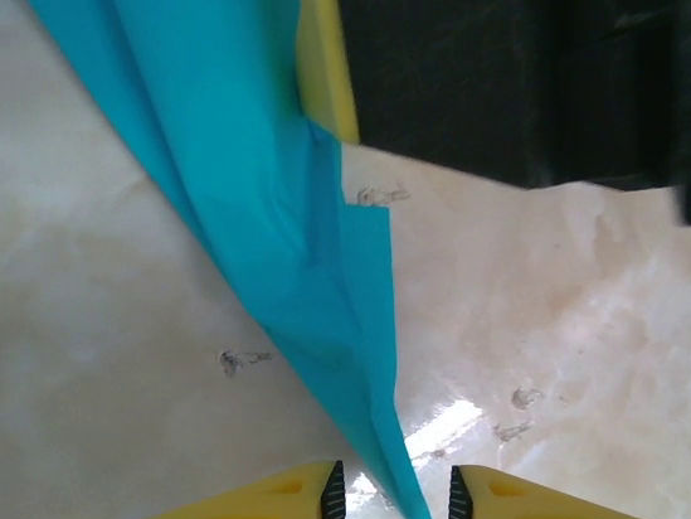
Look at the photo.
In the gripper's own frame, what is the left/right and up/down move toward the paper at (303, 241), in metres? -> left 0.023 metres / up 0.034 metres
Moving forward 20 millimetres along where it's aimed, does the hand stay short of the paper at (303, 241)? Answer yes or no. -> yes
